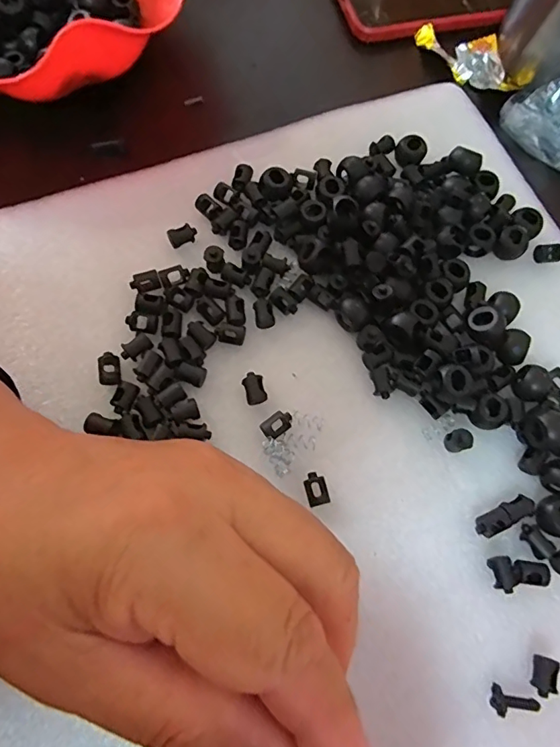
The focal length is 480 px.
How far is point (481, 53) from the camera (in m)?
0.305
